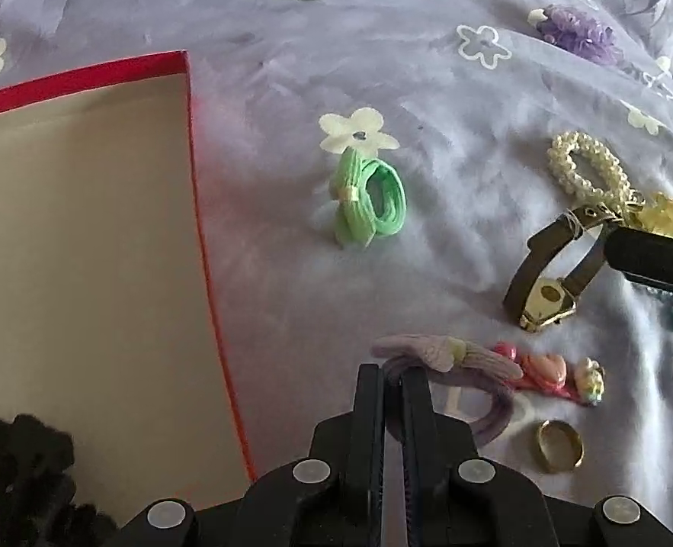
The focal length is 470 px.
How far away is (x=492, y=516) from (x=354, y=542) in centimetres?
2.3

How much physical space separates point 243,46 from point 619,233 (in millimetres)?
238

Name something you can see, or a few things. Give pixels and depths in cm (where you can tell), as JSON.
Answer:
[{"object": "green bow tie", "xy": [370, 197]}, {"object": "red-rimmed box", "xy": [38, 247], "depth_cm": 18.5}, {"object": "gold ring", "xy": [558, 445]}, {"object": "black scrunchie", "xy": [30, 499], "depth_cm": 11.0}, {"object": "purple hair tie", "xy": [472, 407]}]

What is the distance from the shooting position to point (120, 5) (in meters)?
0.272

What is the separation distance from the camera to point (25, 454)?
117 millimetres

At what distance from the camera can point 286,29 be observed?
0.279 meters

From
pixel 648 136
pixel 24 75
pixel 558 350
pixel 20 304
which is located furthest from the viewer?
pixel 648 136

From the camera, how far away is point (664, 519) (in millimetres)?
140

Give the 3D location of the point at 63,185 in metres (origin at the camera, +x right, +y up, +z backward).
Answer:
(-0.137, 0.042, -0.204)

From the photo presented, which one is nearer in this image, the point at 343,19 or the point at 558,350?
the point at 558,350

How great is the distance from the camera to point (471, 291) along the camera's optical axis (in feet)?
0.668

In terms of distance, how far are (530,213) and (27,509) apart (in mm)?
260

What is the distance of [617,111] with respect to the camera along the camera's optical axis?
0.985 feet

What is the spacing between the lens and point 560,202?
0.246 meters

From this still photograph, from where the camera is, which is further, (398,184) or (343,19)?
(343,19)

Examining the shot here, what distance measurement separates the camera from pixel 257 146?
23.2 cm

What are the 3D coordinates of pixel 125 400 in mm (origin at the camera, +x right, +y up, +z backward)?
(-77, -46, -154)

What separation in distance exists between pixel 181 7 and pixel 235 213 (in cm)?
18.2
